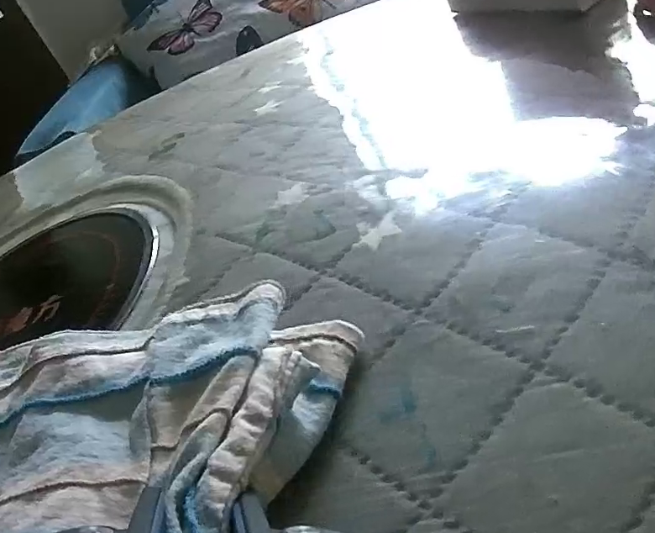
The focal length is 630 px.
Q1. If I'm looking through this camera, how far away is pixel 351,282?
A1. 10 inches, roughly.

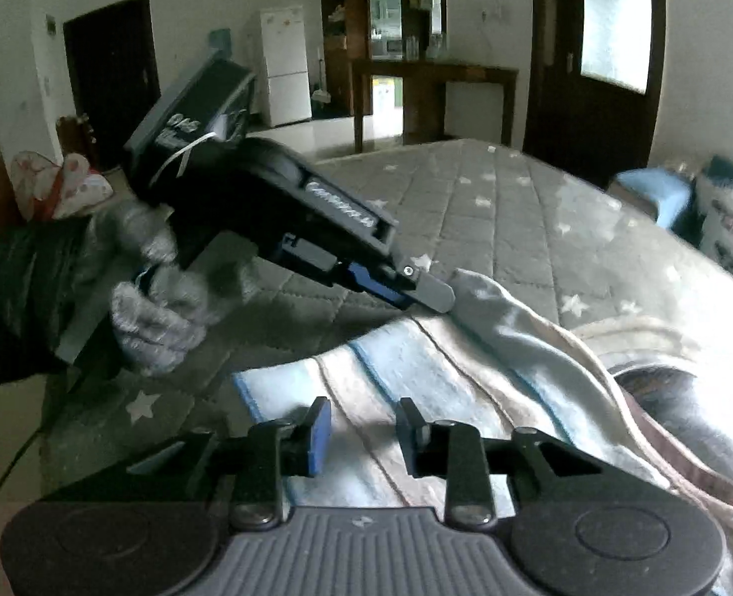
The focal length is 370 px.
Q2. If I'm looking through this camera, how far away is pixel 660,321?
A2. 9 inches, roughly.

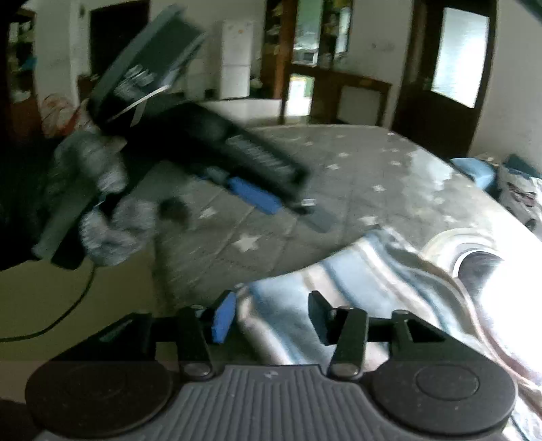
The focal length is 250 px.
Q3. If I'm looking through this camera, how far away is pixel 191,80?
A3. 139 inches, roughly.

